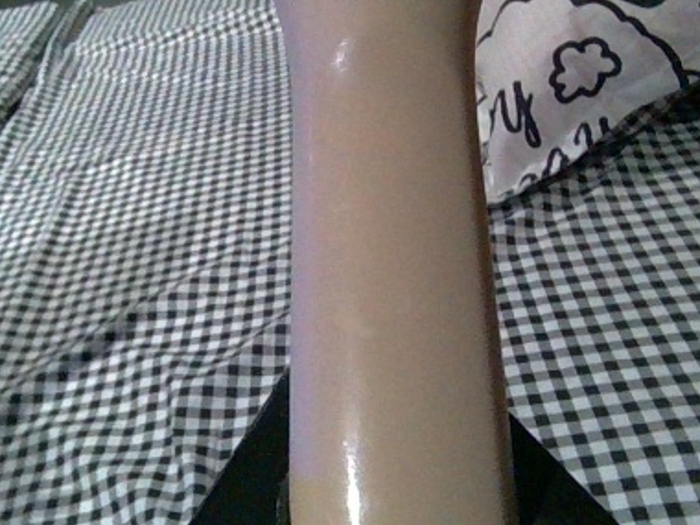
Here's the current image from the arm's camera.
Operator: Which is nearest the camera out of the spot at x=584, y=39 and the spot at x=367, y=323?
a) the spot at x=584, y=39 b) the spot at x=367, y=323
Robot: b) the spot at x=367, y=323
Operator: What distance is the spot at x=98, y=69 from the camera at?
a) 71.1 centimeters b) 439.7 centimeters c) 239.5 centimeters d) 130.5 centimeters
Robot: d) 130.5 centimeters
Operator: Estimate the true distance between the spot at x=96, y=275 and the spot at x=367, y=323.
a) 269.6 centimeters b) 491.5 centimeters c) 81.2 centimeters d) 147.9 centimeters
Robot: c) 81.2 centimeters
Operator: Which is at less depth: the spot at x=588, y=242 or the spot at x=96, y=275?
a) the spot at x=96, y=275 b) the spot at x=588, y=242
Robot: b) the spot at x=588, y=242
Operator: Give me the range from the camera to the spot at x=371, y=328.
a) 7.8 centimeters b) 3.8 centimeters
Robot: a) 7.8 centimeters
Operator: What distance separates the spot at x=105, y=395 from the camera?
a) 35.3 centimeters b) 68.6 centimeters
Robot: b) 68.6 centimeters
